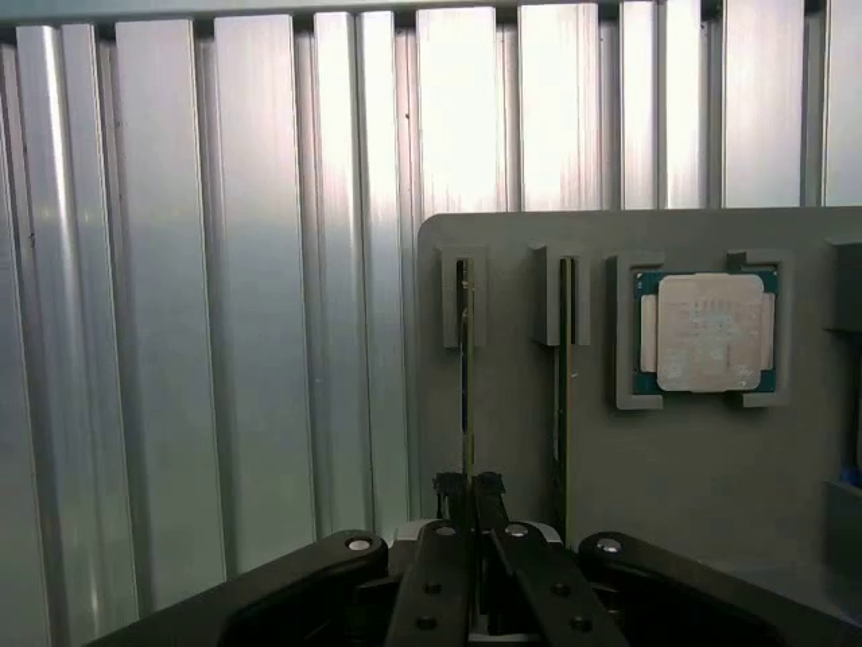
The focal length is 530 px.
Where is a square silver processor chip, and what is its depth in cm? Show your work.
Pixel: (710, 317)
Edge pixels: (712, 274), (712, 391)
Span in the image = 391 - 274 = 117 px
Actual span ≈ 4.3 cm
Distance = focal length * actual span / span in the image = 530 * 4.3 / 117 = 19.5 cm
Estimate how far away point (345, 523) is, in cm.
22.1
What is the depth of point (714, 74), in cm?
20.7
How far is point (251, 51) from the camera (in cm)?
20.9
